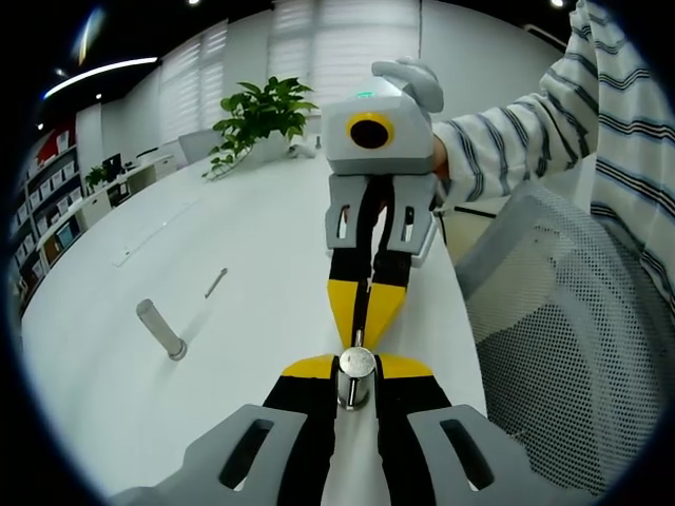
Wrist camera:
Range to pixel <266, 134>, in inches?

Approx. 27 inches.

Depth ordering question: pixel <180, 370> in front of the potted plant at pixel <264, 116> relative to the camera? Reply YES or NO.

YES.

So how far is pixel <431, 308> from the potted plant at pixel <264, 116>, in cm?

Approx. 82 centimetres.

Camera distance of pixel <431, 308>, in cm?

Approx. 23 centimetres.

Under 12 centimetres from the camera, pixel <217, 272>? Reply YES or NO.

NO.

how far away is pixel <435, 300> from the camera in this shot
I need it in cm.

Approx. 24 centimetres.

